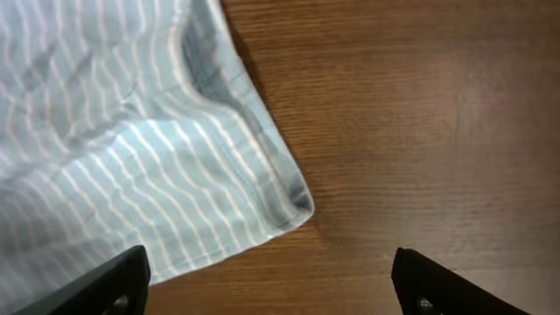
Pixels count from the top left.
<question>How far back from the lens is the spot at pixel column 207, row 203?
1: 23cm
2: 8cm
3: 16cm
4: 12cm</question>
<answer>3</answer>
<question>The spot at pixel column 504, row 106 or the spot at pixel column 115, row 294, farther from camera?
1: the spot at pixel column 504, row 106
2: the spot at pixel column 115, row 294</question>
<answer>1</answer>
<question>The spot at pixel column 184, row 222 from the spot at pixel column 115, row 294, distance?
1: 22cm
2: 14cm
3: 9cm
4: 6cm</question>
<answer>3</answer>
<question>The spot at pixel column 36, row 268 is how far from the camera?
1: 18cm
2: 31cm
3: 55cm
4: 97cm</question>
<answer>1</answer>
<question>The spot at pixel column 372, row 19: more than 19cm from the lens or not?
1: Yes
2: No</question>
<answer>2</answer>
